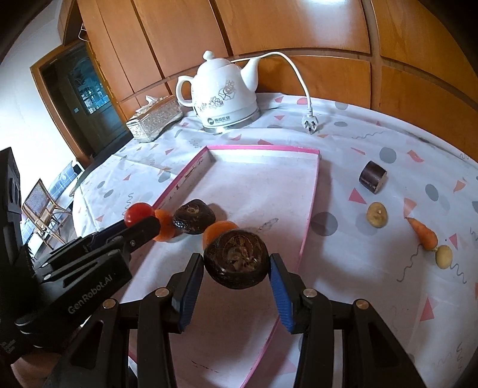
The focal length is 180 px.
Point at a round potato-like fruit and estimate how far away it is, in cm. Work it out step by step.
Location: (236, 259)
Opposite edges: (214, 280), (261, 240)
Size in pixels = √((261 - 214)² + (280 - 240)²) = 62 px
Physical size ≈ 3.9 cm
Distance from the camera = focal length × physical size / size in pixels = 180 × 3.9 / 62 = 11.3 cm
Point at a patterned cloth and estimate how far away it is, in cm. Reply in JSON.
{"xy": [351, 260], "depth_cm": 14.6}
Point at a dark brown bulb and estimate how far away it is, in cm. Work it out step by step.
Location: (194, 216)
Opposite edges: (180, 230), (207, 205)
Size in pixels = √((207 - 180)² + (230 - 205)²) = 37 px
Physical size ≈ 4.1 cm
Distance from the camera = focal length × physical size / size in pixels = 180 × 4.1 / 37 = 19.9 cm
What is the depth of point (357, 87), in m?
0.271
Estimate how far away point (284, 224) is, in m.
0.190
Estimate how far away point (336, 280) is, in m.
0.139
